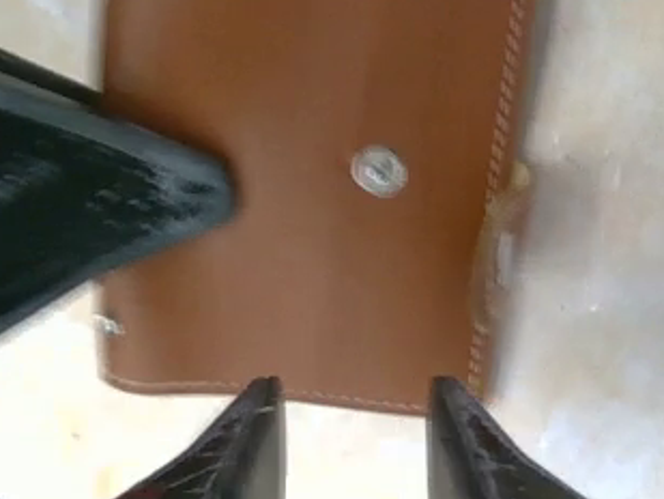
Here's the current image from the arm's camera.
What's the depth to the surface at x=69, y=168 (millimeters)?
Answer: 163 mm.
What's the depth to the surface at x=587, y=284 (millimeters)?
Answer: 181 mm.
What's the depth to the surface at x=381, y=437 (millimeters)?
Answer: 214 mm.
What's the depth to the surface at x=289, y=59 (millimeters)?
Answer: 169 mm.
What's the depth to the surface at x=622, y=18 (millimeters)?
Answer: 170 mm.
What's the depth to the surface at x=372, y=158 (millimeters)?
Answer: 177 mm.
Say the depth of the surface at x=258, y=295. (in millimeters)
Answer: Around 189 mm.
